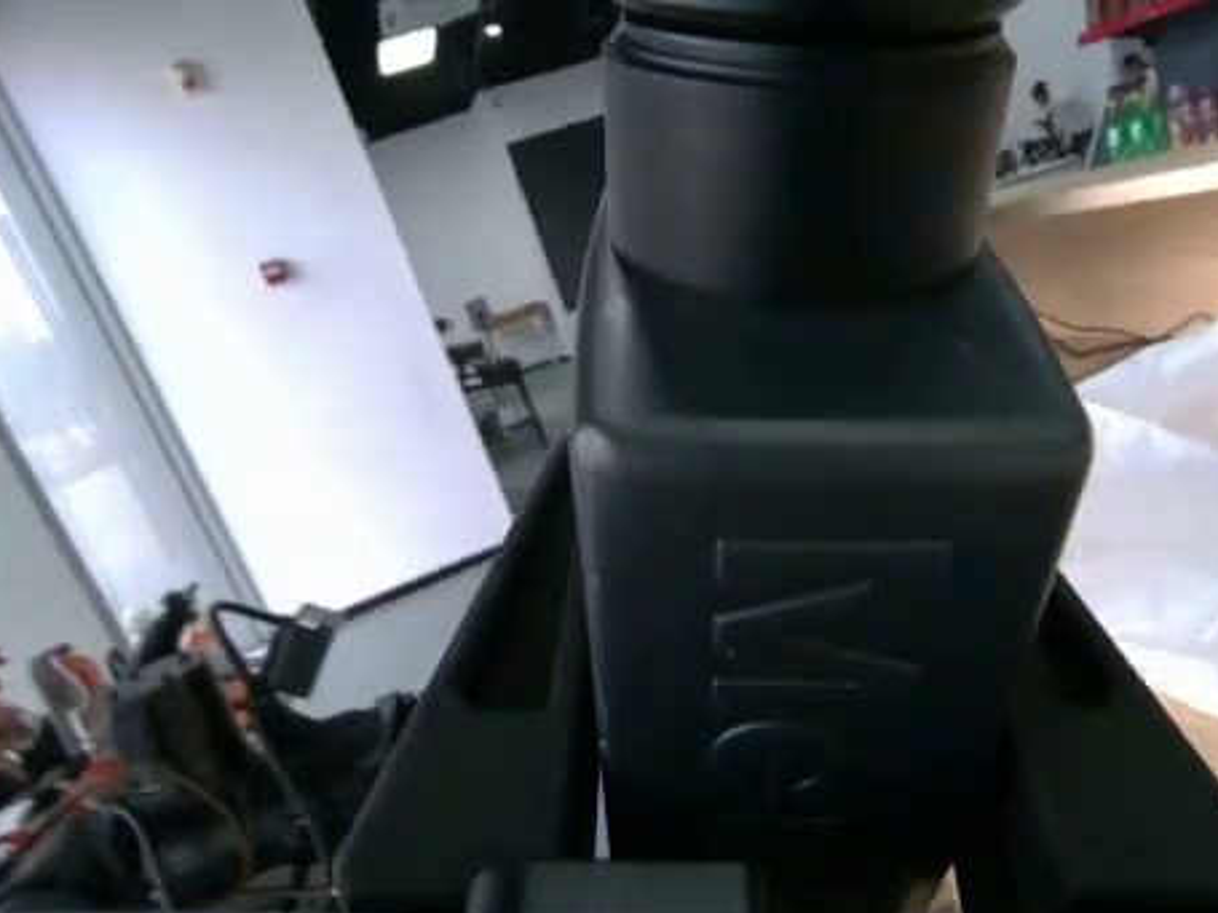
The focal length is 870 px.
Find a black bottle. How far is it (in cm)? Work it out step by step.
Location: (831, 445)
Opposite edges: (574, 440), (1088, 440)
Size in the image = 1088 − 574 = 514 px
Physical size ≈ 3.5 cm
Distance = focal length × physical size ÷ size in the image = 870 × 3.5 ÷ 514 = 5.9 cm
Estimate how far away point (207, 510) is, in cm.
288.0
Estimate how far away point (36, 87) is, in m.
2.63
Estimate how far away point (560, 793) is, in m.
0.07
